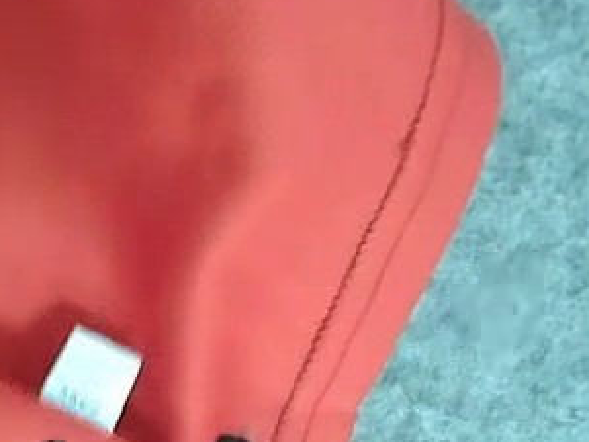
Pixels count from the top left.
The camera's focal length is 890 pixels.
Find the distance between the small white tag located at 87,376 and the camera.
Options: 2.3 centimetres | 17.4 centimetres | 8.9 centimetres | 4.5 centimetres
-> 17.4 centimetres
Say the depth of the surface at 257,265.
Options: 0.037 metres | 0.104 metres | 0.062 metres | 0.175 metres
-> 0.175 metres
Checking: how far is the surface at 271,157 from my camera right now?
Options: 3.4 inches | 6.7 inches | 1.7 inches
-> 6.7 inches
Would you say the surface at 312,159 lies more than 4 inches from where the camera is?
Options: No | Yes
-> Yes
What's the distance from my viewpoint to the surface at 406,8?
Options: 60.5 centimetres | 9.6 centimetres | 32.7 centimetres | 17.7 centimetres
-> 17.7 centimetres
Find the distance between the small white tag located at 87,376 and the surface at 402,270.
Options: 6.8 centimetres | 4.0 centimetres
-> 6.8 centimetres
